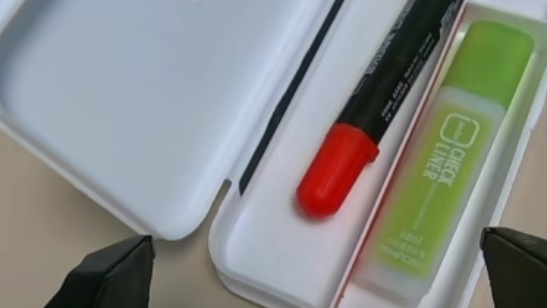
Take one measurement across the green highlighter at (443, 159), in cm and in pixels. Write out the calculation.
Real size ~ 2.5 cm
Edge pixels: (410, 145), (479, 175)
Size in the image = sqrt((479 - 410)**2 + (175 - 145)**2) = 75 px
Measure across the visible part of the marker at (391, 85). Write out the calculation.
Real size ~ 1.8 cm
Edge pixels: (365, 70), (407, 95)
Size in the image = sqrt((407 - 365)**2 + (95 - 70)**2) = 49 px
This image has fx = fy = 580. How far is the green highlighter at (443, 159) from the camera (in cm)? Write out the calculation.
Depth = focal length * real size / size in the image = 580 * 2.5 / 75 = 19.3 cm
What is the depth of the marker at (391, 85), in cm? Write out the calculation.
Depth = focal length * real size / size in the image = 580 * 1.8 / 49 = 21.3 cm
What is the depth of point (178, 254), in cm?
20.1
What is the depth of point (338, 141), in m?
0.20
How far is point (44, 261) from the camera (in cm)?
20.6
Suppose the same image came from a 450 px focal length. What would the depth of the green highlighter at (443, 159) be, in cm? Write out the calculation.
Depth = focal length * real size / size in the image = 450 * 2.5 / 75 = 15.0 cm
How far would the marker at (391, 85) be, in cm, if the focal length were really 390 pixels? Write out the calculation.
Depth = focal length * real size / size in the image = 390 * 1.8 / 49 = 14.3 cm
